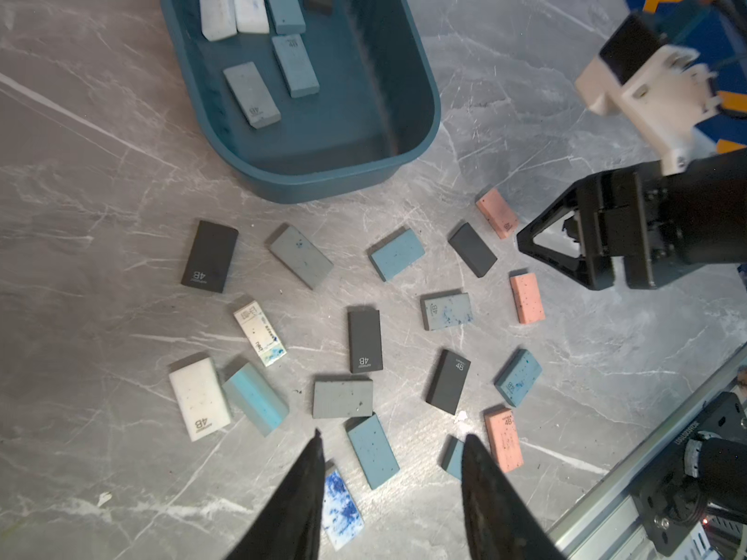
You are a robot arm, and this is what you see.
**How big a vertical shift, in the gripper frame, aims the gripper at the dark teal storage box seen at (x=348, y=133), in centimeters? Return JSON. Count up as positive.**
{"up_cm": 6.7}

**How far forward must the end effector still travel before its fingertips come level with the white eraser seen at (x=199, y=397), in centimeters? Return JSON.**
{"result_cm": 8.7}

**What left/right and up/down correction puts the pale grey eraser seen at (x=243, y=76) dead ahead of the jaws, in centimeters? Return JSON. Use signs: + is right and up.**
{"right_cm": -12.0, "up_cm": 10.7}

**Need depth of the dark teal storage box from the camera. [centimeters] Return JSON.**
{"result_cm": 27.7}

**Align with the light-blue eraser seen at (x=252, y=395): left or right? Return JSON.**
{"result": "left"}

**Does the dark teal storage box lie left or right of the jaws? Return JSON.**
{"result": "left"}

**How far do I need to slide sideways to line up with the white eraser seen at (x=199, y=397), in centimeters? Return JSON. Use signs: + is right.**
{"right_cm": -12.9}

